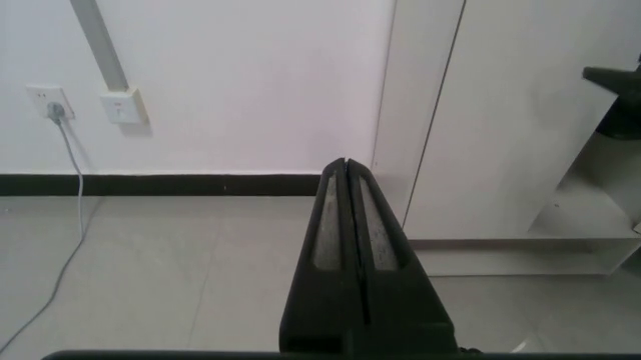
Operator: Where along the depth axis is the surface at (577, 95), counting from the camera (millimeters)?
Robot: Roughly 471 millimeters
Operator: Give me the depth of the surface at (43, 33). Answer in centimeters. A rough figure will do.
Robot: Roughly 65 centimeters
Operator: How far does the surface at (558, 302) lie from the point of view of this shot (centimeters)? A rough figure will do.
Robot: Roughly 75 centimeters
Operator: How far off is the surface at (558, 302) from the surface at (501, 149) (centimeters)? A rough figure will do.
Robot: Roughly 48 centimeters
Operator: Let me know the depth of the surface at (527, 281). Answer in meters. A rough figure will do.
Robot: Roughly 0.79 meters
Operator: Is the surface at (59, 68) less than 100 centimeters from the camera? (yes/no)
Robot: Yes
